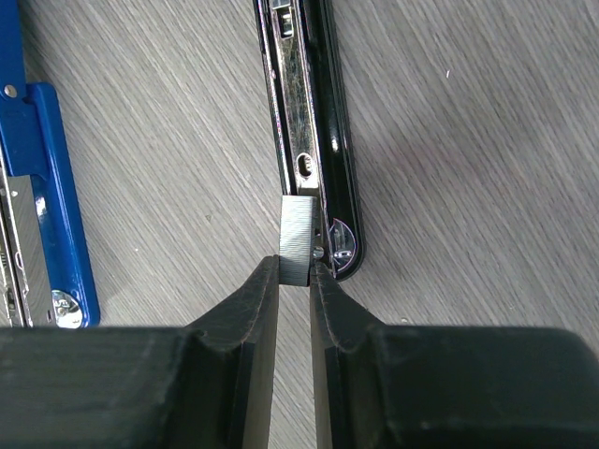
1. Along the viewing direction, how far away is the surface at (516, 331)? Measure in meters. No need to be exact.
Roughly 0.03 meters.
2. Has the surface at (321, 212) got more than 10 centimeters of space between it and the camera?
yes
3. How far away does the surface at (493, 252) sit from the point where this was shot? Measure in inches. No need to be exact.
Maybe 7 inches.
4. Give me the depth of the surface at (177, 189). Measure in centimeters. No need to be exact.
20 centimeters from the camera.
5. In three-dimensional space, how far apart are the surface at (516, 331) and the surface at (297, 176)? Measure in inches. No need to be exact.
Close to 5 inches.
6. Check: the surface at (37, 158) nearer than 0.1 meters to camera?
no
